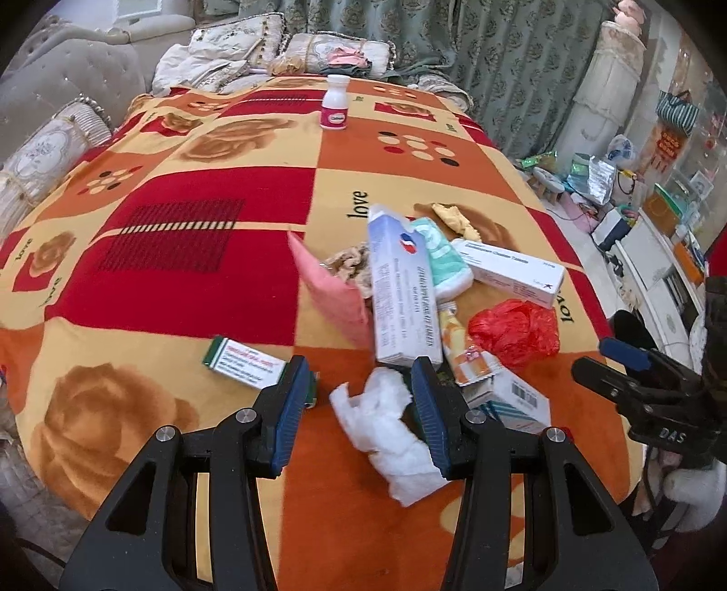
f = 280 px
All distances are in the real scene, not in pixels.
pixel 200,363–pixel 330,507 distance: 0.130 m
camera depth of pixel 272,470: 0.064 m
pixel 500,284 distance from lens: 0.219 m
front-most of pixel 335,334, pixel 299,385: pixel 299,385
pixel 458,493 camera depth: 0.144 m
